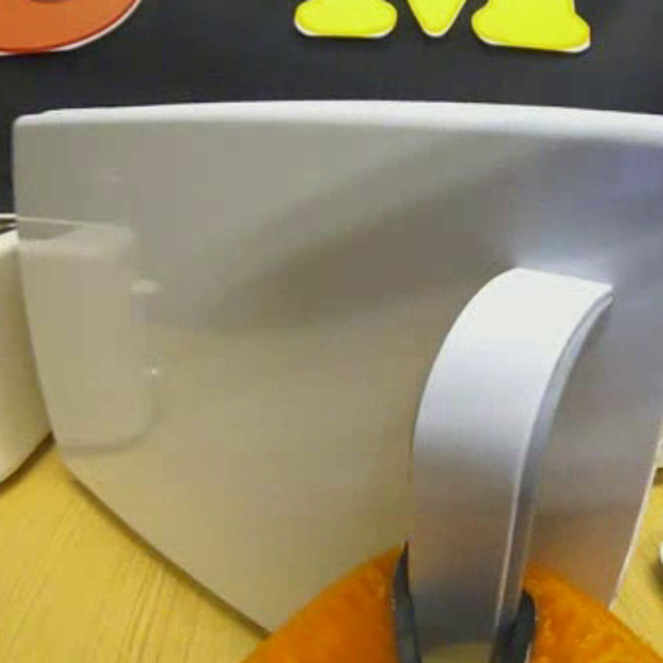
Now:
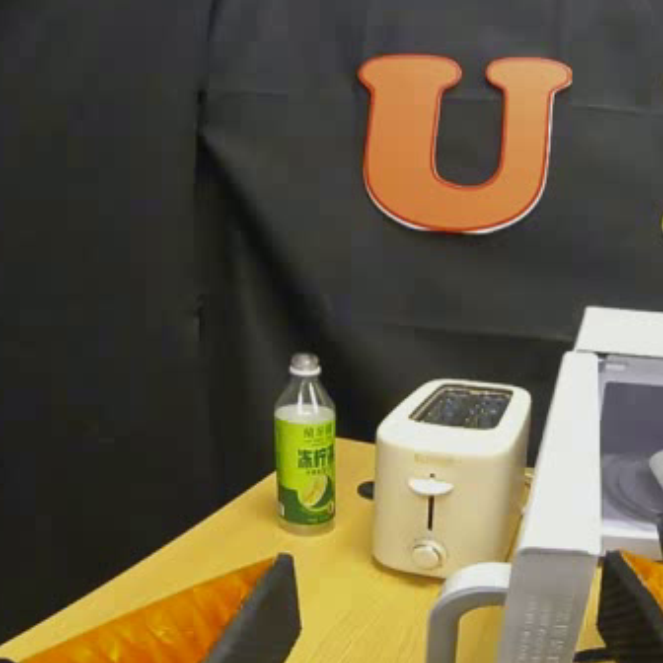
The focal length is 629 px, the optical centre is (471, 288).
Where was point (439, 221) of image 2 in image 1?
[21, 42]
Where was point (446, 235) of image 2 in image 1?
[31, 58]
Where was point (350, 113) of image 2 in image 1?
out of view
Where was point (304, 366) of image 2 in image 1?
out of view
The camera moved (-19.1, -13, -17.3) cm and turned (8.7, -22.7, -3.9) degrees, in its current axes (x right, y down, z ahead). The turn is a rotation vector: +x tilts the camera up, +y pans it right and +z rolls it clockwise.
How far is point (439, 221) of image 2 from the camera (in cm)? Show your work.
Same point in image 1: (21, 42)
Lens distortion: too large to triangulate
Depth: about 90.4 cm
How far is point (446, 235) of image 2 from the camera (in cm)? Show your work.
Same point in image 1: (31, 58)
Lens distortion: too large to triangulate
Depth: about 90.3 cm
